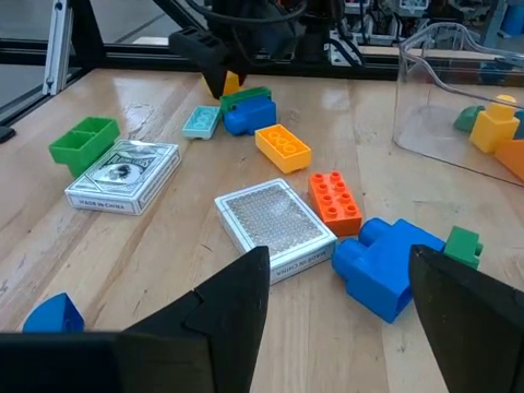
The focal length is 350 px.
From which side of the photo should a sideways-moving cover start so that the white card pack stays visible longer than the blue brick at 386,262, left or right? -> right
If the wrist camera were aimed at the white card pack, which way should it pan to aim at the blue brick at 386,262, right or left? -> right
